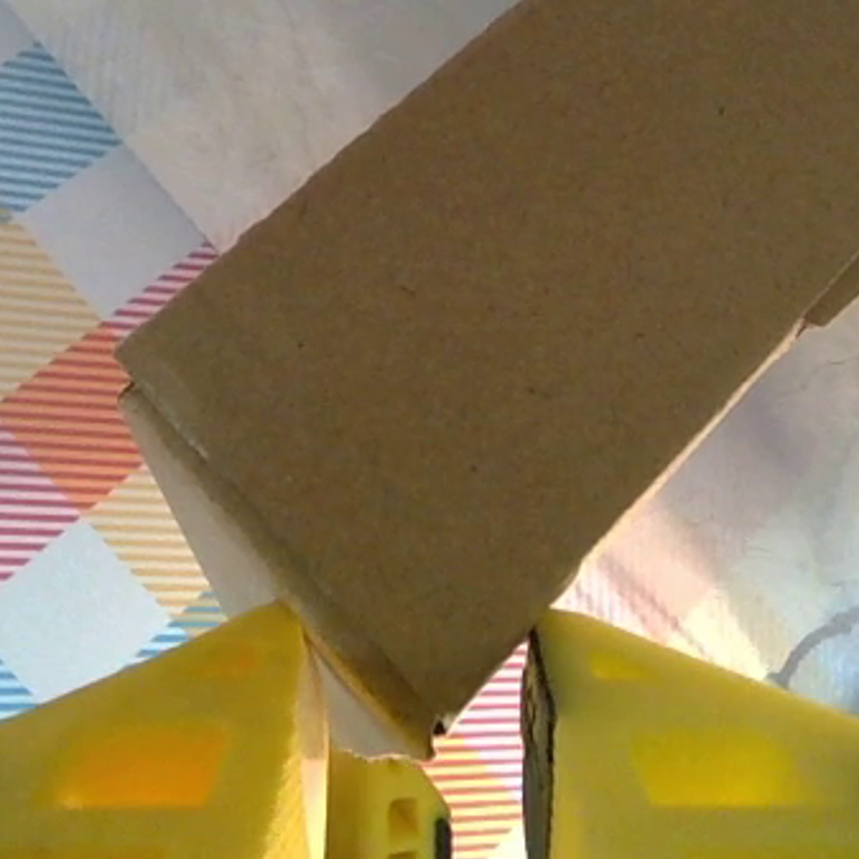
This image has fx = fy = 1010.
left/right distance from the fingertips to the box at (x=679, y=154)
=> 0.025 m right
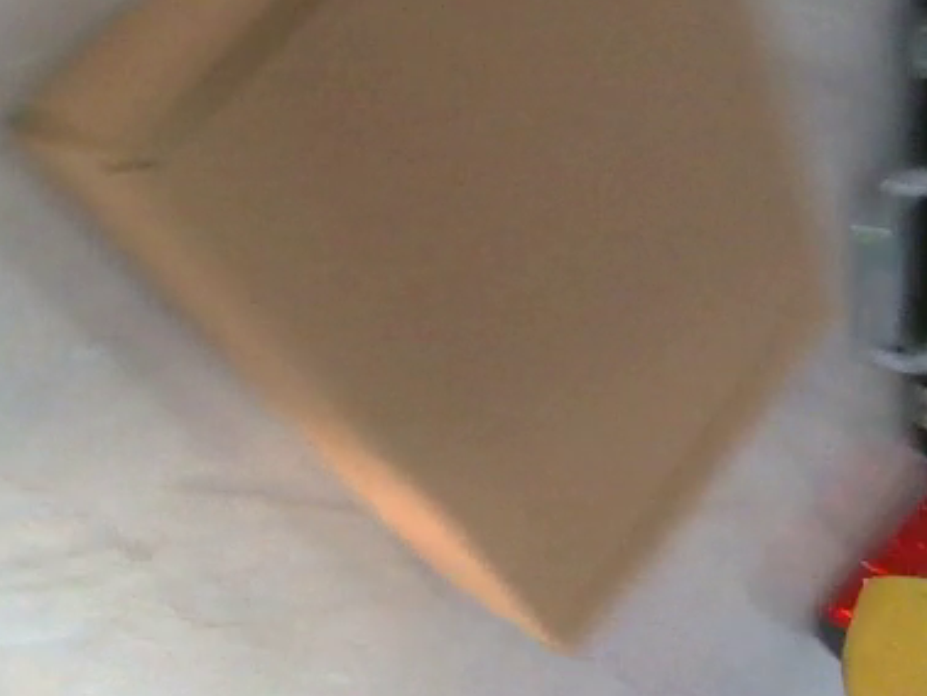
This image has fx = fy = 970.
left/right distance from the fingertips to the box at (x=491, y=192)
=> 0.027 m right
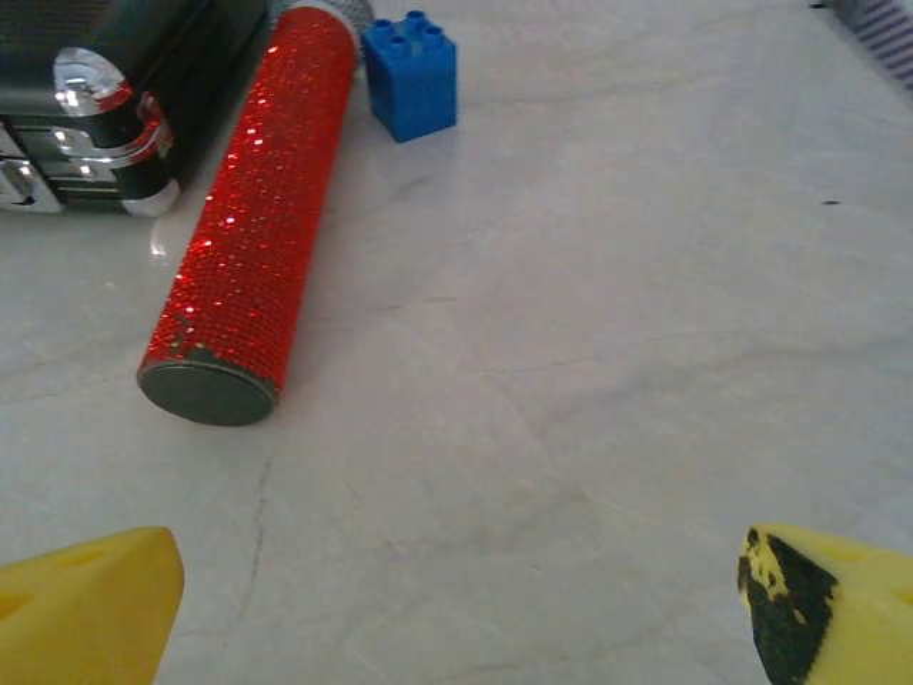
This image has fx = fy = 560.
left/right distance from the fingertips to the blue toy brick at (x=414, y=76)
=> 0.018 m left
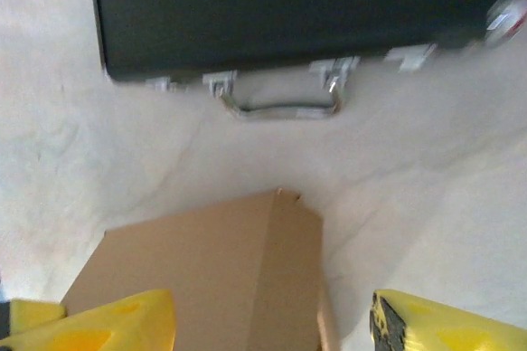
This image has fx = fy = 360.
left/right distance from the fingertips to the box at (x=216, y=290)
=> 0.034 m left
